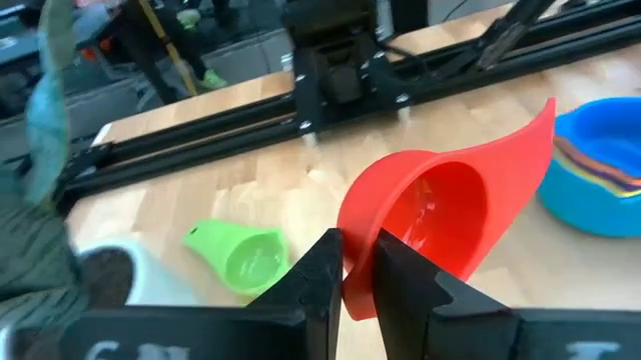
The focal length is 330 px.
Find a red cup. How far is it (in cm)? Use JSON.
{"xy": [446, 199], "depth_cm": 12.9}
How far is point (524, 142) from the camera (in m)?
0.126
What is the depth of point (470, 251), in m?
0.127
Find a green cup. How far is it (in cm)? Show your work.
Pixel: (245, 251)
Opposite edges: (217, 272), (260, 229)
Size in pixels = √((260 - 217)² + (272 - 229)²) = 61 px
Actual size ≈ 4.7 cm
Depth = focal length × actual size / size in pixels = 330 × 4.7 / 61 = 25.4 cm
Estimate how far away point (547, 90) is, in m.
0.328
